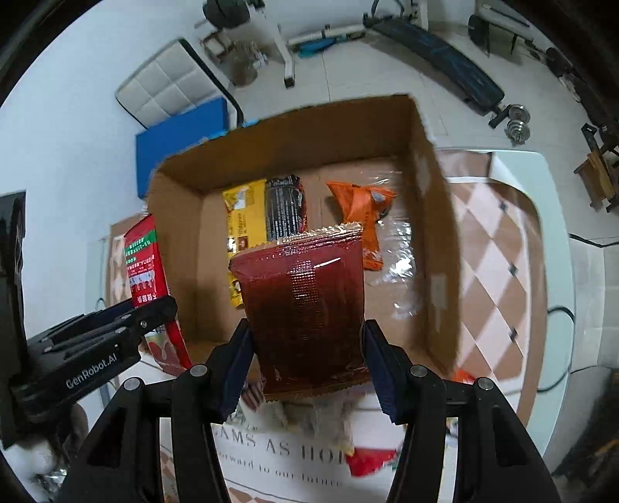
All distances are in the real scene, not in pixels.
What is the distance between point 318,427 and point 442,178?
0.321 meters

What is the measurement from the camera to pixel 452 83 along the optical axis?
922 mm

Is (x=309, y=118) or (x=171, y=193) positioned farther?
(x=171, y=193)

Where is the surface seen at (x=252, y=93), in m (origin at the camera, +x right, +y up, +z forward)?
(-0.389, 1.173, 1.333)

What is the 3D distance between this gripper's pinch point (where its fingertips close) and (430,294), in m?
0.158

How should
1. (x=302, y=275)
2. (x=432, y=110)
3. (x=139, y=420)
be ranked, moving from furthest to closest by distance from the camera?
(x=432, y=110) → (x=302, y=275) → (x=139, y=420)

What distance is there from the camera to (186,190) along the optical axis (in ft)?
1.063

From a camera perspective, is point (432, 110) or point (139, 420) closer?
point (139, 420)

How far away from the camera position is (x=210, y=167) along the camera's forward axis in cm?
28.4

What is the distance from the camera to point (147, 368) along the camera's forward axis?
1.236 ft

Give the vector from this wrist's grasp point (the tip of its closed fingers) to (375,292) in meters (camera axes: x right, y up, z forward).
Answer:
(0.075, 0.002, 0.134)

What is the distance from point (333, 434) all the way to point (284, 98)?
1.606 m

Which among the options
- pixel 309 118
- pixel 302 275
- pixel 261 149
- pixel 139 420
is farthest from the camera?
pixel 261 149

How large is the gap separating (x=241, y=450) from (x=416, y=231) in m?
0.422

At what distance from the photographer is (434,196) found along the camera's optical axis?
187 mm

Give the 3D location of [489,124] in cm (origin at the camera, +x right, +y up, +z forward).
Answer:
(96.9, 73.6, 83.4)

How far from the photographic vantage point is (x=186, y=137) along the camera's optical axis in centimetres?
69.3

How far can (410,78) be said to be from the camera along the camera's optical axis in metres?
1.009

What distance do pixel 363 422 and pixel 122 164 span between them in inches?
42.13

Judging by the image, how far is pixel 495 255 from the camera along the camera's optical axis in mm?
227

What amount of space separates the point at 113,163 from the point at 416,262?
100.6 cm

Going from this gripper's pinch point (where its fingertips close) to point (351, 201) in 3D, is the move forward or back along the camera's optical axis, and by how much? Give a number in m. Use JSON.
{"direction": "forward", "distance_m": 0.102}

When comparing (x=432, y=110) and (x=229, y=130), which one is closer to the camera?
(x=229, y=130)

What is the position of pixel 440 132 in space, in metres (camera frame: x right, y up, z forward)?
(0.661, 0.649, 0.934)

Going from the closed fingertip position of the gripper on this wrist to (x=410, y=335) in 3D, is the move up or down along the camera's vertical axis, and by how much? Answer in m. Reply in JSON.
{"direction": "down", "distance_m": 0.047}

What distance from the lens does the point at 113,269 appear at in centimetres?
45.3

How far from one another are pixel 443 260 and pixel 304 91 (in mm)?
1473
